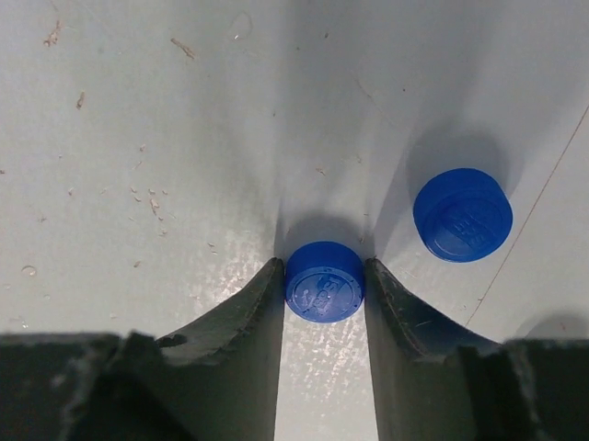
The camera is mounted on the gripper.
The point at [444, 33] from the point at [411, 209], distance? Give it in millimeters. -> 56 mm.
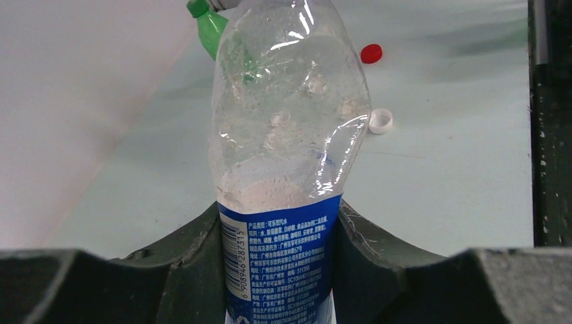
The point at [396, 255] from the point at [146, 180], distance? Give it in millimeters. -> 525 mm.
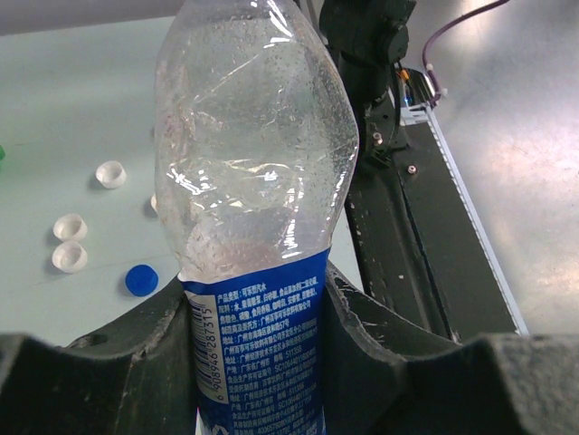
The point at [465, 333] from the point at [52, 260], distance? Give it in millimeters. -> 403 mm.
